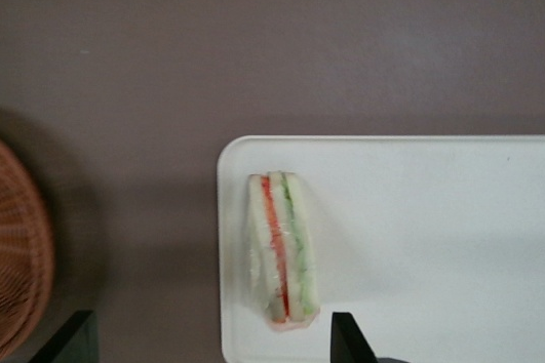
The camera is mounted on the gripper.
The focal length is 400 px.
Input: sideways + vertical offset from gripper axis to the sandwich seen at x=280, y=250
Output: Right 4.4 cm and down 3.6 cm.
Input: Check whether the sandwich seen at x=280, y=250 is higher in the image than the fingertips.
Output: Yes.
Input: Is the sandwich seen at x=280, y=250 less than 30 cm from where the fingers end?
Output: Yes.
